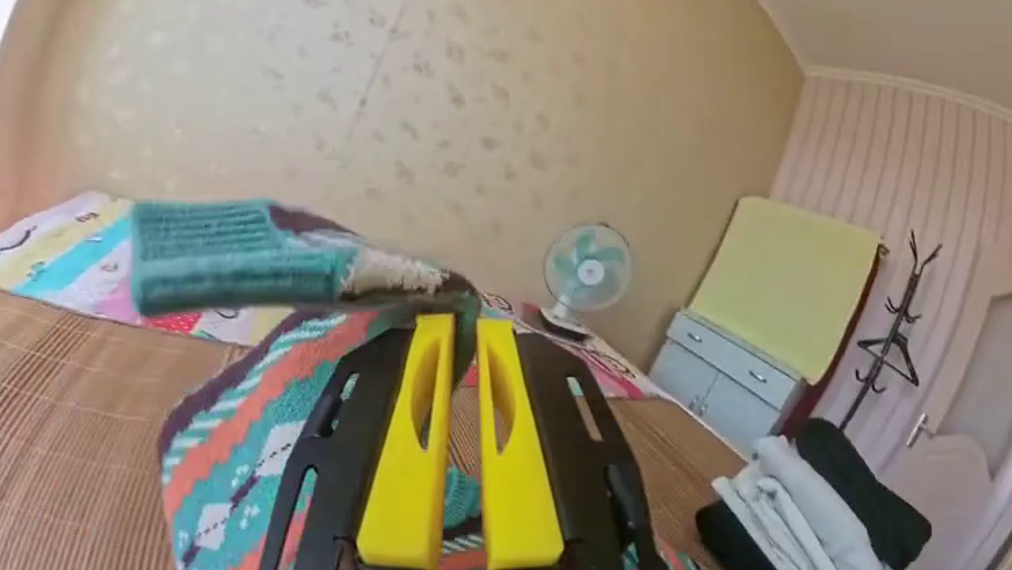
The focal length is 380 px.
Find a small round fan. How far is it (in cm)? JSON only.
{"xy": [589, 269], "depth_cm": 175.7}
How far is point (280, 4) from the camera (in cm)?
111.8
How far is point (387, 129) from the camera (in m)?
1.513
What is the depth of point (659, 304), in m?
2.537
